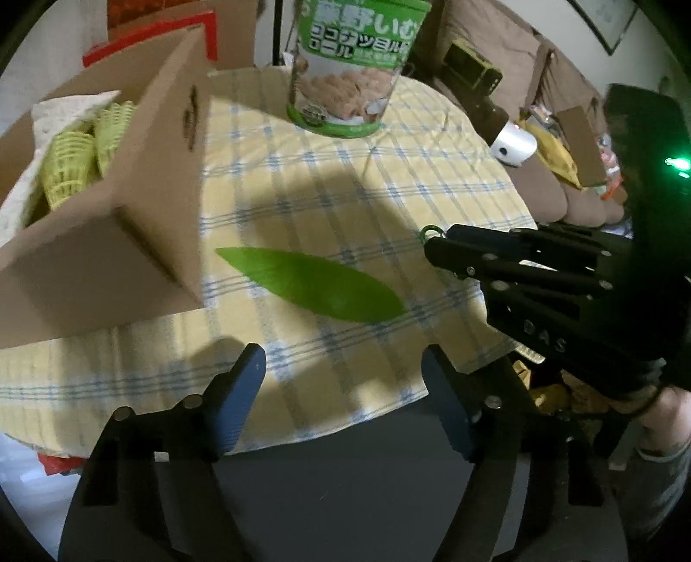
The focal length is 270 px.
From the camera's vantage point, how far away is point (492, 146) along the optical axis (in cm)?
56.5

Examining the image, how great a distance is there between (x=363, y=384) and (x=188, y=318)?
10.3cm

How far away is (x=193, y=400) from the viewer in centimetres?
7.1

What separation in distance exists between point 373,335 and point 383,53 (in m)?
0.198

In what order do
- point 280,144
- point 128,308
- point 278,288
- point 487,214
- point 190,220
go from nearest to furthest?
point 128,308 < point 190,220 < point 278,288 < point 280,144 < point 487,214

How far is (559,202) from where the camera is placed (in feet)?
2.309

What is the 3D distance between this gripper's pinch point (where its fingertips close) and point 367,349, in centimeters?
1.9

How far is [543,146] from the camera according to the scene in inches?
28.59

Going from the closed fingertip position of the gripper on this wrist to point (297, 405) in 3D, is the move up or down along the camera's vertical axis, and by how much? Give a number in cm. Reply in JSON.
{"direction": "down", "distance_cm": 3.0}

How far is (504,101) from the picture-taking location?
2.338ft

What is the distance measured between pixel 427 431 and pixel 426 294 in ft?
0.285

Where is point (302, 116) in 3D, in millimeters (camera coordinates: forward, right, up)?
(206, -37, 145)

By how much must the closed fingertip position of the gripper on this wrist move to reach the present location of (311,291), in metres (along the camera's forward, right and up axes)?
(0.021, -0.018, 0.027)

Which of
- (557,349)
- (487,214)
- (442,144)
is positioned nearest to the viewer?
(557,349)

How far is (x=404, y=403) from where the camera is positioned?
0.134 m

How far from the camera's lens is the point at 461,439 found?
0.218 ft

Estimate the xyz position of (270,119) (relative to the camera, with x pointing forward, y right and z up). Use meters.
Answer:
(0.212, -0.069, 0.148)

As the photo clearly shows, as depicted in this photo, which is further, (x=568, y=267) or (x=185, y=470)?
(x=568, y=267)

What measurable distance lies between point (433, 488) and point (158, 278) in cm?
18.3

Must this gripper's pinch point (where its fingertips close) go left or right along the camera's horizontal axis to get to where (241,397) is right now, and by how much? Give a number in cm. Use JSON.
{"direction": "left", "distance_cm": 3.7}

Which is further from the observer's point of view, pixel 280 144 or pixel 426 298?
pixel 280 144

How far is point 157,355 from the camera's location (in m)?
0.115

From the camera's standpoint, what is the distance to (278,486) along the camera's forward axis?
0.345ft

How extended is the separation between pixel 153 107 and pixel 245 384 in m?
0.119

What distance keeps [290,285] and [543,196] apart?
89.8 cm

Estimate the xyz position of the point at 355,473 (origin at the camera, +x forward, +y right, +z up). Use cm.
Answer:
(11.6, 0.6, -10.6)
